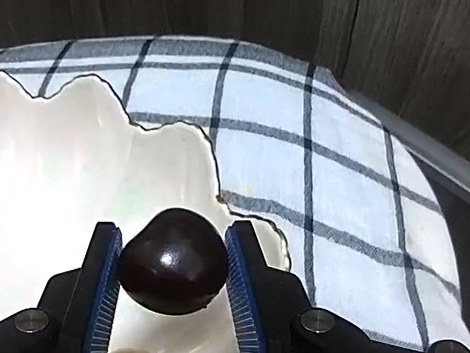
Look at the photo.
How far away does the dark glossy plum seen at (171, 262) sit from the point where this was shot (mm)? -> Approximately 107 mm.
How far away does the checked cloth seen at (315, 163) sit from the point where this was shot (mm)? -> Approximately 257 mm.
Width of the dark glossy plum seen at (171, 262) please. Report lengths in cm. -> Approximately 2.8 cm.
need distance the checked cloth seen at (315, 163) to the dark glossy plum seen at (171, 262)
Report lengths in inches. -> Approximately 6.8 in.
